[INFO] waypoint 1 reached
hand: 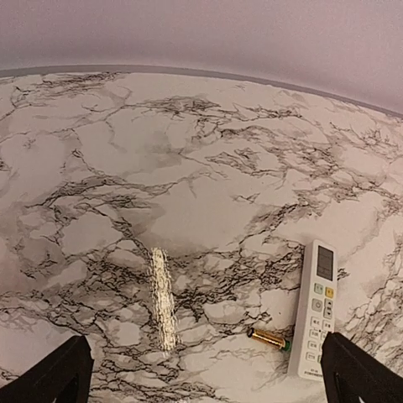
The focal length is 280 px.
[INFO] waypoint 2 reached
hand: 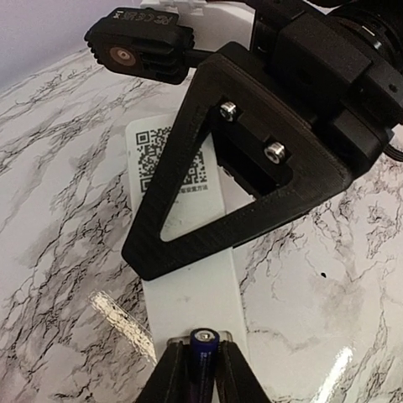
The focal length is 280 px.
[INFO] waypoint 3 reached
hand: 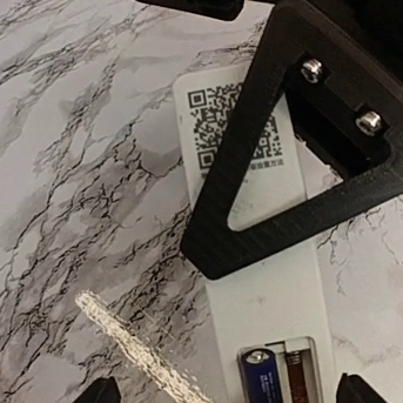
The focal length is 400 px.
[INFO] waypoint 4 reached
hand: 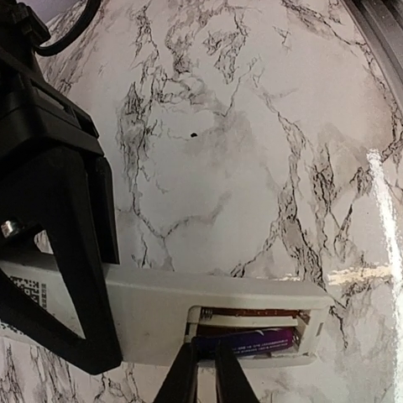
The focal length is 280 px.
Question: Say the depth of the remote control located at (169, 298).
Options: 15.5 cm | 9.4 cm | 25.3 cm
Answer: 9.4 cm

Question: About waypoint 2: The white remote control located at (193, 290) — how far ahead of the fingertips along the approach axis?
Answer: 1.4 cm

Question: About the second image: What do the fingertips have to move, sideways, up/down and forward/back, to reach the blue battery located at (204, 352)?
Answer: right 0.0 cm, then up 0.9 cm, then back 0.6 cm

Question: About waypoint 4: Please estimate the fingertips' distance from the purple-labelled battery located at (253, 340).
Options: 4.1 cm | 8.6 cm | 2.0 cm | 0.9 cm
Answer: 2.0 cm

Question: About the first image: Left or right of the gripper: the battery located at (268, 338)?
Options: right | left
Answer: right

